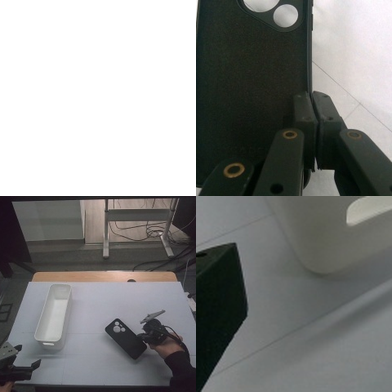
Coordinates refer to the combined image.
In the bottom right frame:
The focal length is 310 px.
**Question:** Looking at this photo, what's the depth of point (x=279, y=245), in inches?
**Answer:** It's about 9 in away.

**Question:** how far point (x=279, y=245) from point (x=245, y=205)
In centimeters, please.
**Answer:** My estimate is 5 cm.

